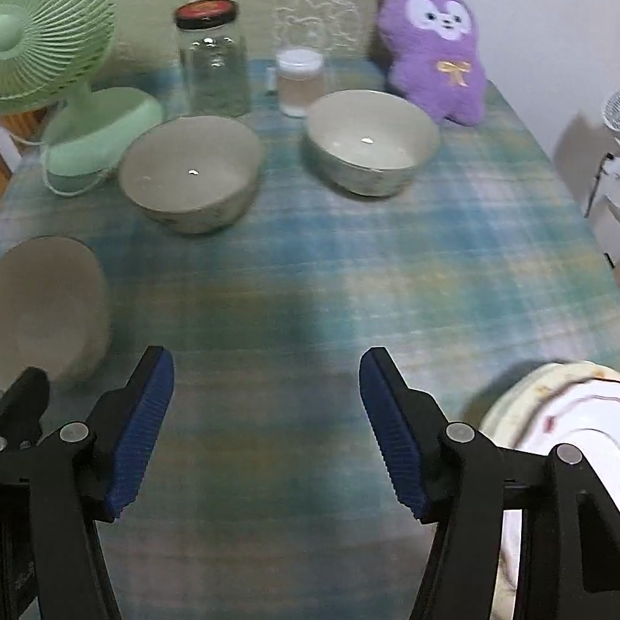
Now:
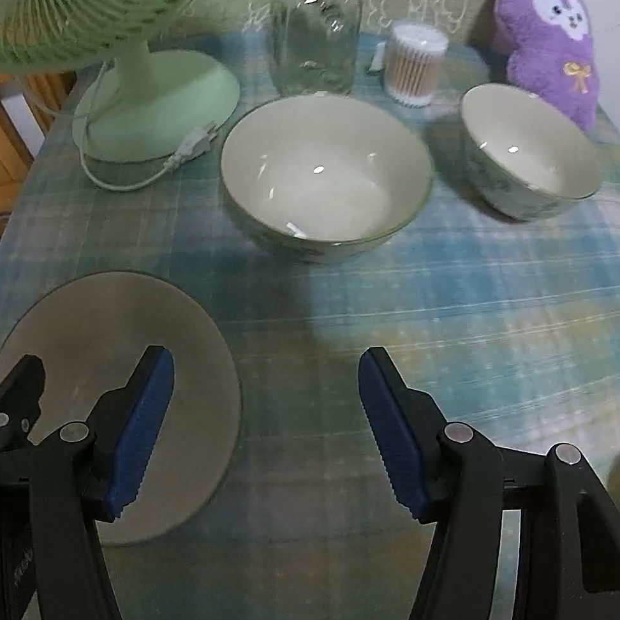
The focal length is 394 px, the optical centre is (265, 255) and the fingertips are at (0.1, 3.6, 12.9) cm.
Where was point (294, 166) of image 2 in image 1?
[174, 170]
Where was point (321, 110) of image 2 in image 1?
[193, 128]
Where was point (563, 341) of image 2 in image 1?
[406, 293]
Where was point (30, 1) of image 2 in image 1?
out of view
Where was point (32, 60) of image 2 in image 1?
[3, 105]
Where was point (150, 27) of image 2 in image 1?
[82, 78]
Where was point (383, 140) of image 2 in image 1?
[241, 145]
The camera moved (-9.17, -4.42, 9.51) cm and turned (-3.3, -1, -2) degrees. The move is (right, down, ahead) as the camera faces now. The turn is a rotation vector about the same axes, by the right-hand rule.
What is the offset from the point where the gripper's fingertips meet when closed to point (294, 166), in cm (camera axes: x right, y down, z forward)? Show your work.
In image 1: (174, 170)
Lens distortion: small
Without the rotation = (174, 170) rotated by (3.3, 1, 2) degrees = (183, 143)
Parallax in x = 183 - 294 = -111 px
Pixels from centre = 183 - 265 = -82 px
Depth = (focal length * move right - pixels from centre * move ahead) / parallax = (394 * (-9.17) - (-82) * 9.51) / (-111) = (-3612.98 - (-779.82)) / (-111) = -2833.16 / (-111) = 25.5 cm
Right of the camera = (x - centre x) * depth / focal length = (294 - 265) * 25.5 / 394 = 1.9 cm
Down from the camera = (y - centre y) * depth / focal length = (166 - 255) * 25.5 / 394 = -5.8 cm
From the fingertips = (right, down, depth) - fingertips = (1.9, -5.8, 25.5) - (0.1, 3.6, 12.9) = (1.8, -9.4, 12.6) cm
Between the fingers? no
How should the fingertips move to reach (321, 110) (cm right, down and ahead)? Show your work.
In image 1: (193, 128)
Lens distortion: small
Without the rotation = (193, 128) rotated by (3.3, 1, 2) degrees = (204, 100)
Parallax in x = 204 - 321 = -117 px
Pixels from centre = 204 - 265 = -61 px
Depth = (focal length * move right - pixels from centre * move ahead) / parallax = (394 * (-9.17) - (-61) * 9.51) / (-117) = (-3612.98 - (-580.11)) / (-117) = -3032.87 / (-117) = 25.9 cm
Right of the camera ~ 3.9 cm
Down from the camera ~ -10.1 cm
From the fingertips = (right, down, depth) - fingertips = (3.9, -10.1, 25.9) - (0.1, 3.6, 12.9) = (3.8, -13.7, 13.0) cm
Between the fingers? no
